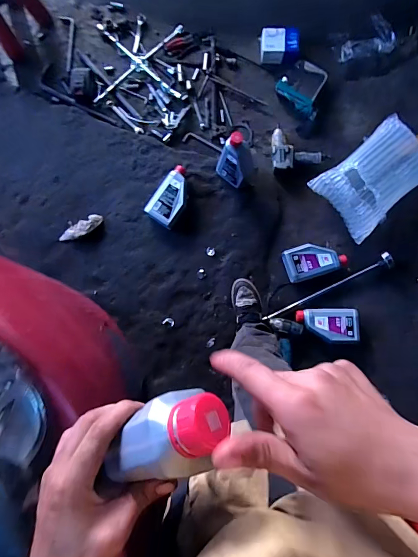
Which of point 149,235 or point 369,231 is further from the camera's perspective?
point 149,235

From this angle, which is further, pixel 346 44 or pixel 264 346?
pixel 346 44

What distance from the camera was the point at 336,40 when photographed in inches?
57.62

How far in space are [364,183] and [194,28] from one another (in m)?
0.952

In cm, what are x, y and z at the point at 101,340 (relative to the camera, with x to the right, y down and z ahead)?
(-21.8, 12.5, 70.5)

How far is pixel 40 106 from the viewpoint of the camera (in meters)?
1.500

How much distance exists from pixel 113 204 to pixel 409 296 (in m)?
1.331

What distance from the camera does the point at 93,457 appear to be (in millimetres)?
259

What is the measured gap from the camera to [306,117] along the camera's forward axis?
139.5cm

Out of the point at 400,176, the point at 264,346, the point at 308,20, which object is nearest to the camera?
the point at 264,346

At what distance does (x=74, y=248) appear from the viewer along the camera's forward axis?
56.53 inches

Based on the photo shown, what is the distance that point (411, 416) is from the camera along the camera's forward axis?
59.25 inches

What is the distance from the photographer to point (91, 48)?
147.9 cm

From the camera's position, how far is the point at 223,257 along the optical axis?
143.3 centimetres

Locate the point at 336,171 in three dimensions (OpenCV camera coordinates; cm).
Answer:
(47.8, -40.1, 130.1)

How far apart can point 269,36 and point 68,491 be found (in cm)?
168.5

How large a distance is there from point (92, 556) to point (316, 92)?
163.4cm

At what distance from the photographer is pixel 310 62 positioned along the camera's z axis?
144.9cm

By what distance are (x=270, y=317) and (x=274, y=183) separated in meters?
0.565

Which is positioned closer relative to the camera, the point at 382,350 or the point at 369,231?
the point at 369,231

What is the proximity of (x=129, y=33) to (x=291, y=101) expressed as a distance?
75.6cm

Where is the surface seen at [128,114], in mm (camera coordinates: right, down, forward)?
(-342, -694, 1475)

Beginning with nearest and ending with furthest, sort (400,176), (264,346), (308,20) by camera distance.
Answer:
1. (264,346)
2. (400,176)
3. (308,20)
